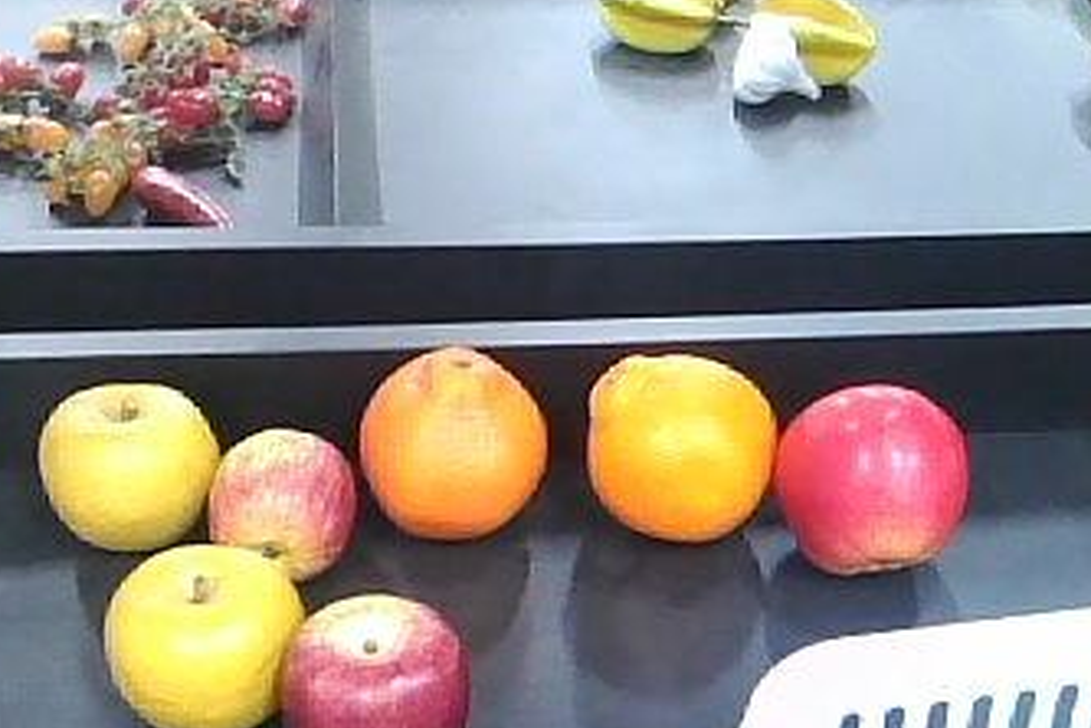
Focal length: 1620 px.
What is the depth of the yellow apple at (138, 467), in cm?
71.7
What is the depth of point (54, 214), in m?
1.029
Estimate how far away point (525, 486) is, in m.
0.789
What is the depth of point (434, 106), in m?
1.191
